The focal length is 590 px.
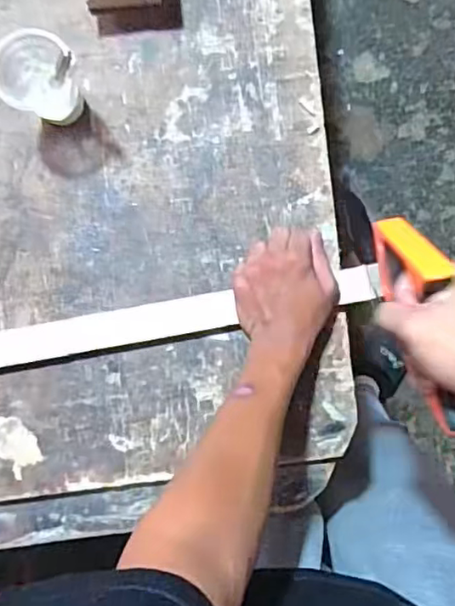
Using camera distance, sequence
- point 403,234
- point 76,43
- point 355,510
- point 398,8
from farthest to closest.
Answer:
point 398,8
point 355,510
point 76,43
point 403,234

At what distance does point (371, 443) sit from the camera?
0.927 m

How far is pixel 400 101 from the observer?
4.402 ft

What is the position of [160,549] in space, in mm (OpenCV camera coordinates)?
(-36, 135, 332)

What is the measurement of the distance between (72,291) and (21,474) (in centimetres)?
19.3

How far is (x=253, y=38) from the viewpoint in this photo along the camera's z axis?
2.026 ft

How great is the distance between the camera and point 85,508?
2.111 feet

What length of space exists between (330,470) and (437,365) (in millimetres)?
315

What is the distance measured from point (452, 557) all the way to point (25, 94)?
2.084 feet

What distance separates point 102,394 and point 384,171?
3.183 feet

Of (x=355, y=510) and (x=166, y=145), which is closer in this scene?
(x=166, y=145)

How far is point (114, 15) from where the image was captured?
613 mm

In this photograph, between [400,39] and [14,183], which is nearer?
[14,183]

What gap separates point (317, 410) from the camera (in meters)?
0.619

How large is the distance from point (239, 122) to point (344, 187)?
2.596 feet

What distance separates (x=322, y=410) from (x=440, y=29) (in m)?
1.116

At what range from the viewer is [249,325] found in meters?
0.590

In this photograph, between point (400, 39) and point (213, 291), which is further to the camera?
point (400, 39)

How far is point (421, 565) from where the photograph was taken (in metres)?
0.591

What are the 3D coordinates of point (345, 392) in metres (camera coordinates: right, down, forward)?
(0.125, 0.094, 0.621)

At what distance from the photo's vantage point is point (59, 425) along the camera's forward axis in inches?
24.64

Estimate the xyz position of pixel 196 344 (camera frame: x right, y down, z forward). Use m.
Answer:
(-0.031, 0.043, 0.620)

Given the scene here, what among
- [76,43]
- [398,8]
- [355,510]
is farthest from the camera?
[398,8]
